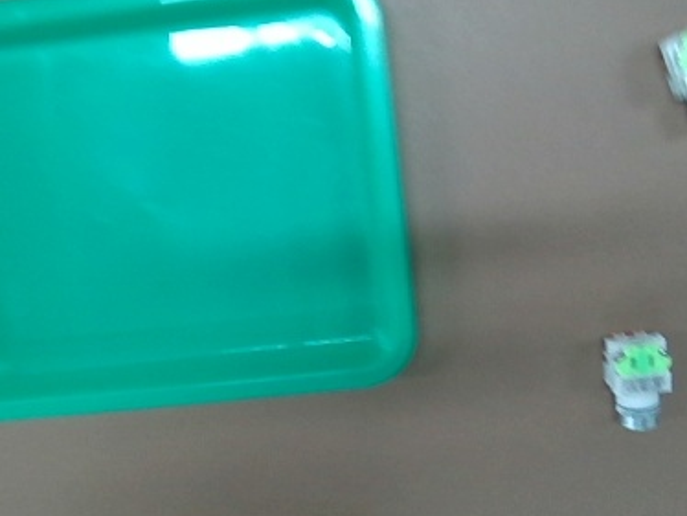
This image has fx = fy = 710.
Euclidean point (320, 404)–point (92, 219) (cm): 20.4
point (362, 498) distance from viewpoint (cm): 53.2
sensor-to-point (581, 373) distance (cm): 49.5
